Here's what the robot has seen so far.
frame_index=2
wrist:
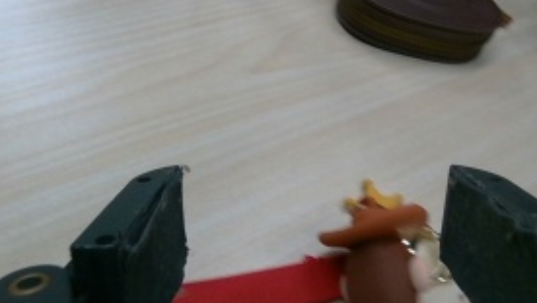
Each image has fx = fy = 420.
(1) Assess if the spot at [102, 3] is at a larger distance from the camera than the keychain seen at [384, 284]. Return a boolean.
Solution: true
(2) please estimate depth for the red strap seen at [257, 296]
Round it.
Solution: approx. 15 centimetres
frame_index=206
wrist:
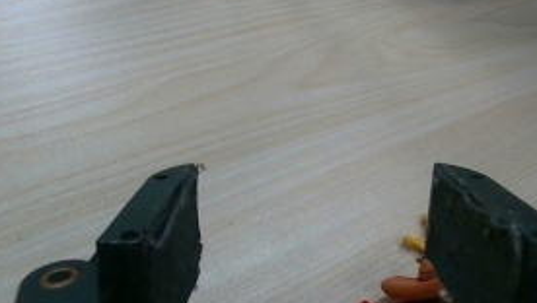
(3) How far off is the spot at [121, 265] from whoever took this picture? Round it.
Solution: approx. 7 centimetres
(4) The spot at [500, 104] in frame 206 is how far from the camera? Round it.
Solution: approx. 24 centimetres
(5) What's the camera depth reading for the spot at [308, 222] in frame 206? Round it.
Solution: approx. 17 centimetres
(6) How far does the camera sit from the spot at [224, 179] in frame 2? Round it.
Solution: approx. 19 centimetres
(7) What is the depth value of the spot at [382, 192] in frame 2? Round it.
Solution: approx. 20 centimetres
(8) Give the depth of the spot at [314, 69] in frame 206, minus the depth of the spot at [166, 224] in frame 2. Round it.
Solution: 15 centimetres
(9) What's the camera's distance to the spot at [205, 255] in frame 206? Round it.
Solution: approx. 16 centimetres
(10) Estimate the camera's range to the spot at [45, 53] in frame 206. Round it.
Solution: approx. 21 centimetres
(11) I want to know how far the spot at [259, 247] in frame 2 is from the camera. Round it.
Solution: approx. 17 centimetres
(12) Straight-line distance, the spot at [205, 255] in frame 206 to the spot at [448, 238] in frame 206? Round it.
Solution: approx. 9 centimetres
